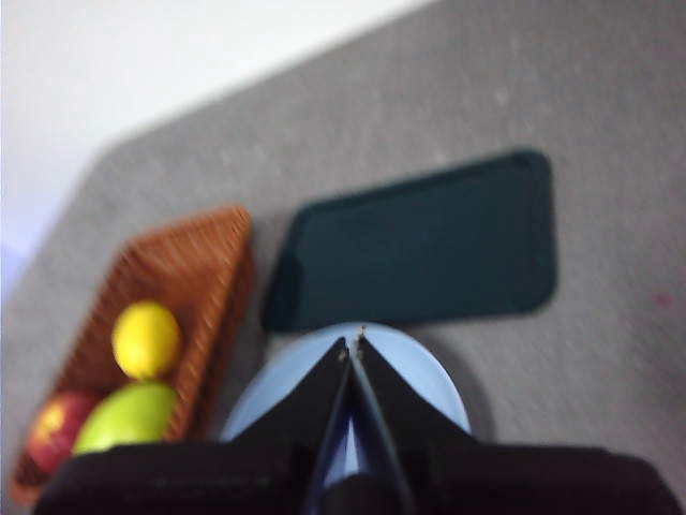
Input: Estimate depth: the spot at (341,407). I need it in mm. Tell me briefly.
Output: Measured from the camera, the spot at (341,407) is 100mm away.
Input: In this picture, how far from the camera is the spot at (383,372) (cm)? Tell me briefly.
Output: The spot at (383,372) lies at roughly 10.7cm from the camera.
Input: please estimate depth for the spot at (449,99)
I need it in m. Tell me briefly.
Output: The depth of the spot at (449,99) is 0.524m.
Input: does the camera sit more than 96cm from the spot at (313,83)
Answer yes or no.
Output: No
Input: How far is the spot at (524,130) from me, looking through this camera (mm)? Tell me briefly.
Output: In camera coordinates, the spot at (524,130) has a depth of 444mm.
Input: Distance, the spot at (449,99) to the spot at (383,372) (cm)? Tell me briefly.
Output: The distance of the spot at (449,99) from the spot at (383,372) is about 47.2cm.
